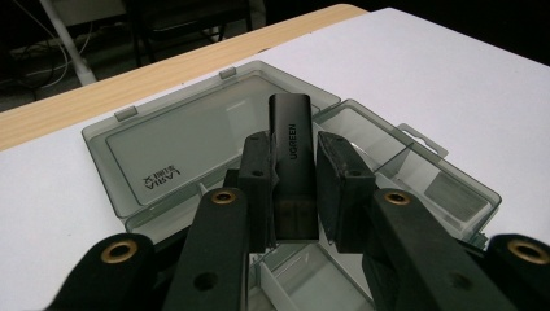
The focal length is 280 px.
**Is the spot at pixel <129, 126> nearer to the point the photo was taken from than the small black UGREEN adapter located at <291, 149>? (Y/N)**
N

